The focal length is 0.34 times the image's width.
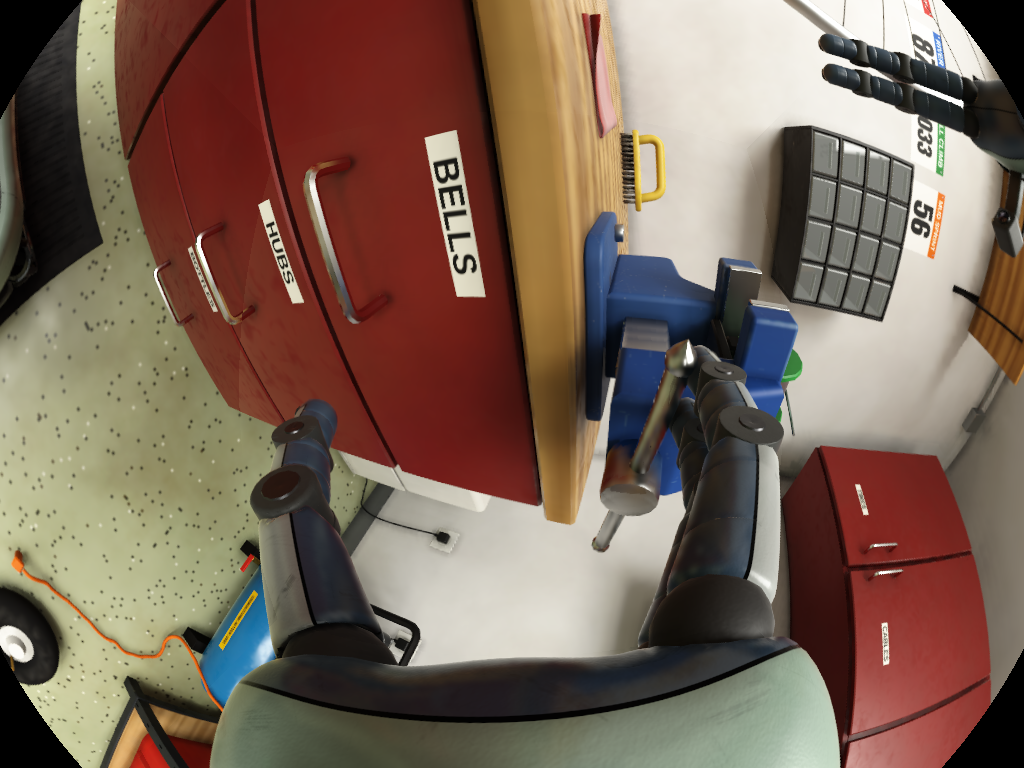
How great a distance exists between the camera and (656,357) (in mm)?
177

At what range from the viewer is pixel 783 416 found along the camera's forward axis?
0.926 meters

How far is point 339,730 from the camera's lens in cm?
1.9

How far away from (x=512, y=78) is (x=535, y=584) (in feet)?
3.722

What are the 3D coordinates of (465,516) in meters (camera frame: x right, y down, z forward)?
(-0.168, 0.480, 1.189)

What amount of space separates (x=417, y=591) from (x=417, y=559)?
122mm

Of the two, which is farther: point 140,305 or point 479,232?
point 140,305

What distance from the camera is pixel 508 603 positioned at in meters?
0.911

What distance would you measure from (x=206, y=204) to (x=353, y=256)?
0.864 ft

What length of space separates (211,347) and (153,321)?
269mm

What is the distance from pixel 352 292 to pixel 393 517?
1157mm

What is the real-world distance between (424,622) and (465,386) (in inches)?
38.16

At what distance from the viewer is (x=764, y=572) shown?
35 millimetres

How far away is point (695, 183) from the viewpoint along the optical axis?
0.655 m

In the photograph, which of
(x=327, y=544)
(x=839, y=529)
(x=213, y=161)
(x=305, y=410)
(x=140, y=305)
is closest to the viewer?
(x=327, y=544)

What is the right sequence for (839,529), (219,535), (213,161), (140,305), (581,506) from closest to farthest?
(213,161) < (140,305) < (839,529) < (219,535) < (581,506)

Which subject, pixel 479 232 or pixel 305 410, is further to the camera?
pixel 479 232

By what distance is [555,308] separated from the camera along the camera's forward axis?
20.2 cm

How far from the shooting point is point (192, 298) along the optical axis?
0.400 meters

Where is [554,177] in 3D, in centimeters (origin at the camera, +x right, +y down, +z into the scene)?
(2.1, -10.4, 15.4)

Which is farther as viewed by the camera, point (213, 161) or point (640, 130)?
point (640, 130)

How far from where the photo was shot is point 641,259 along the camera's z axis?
0.299m

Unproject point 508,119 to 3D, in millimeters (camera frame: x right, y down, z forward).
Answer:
(-2, -133, 140)
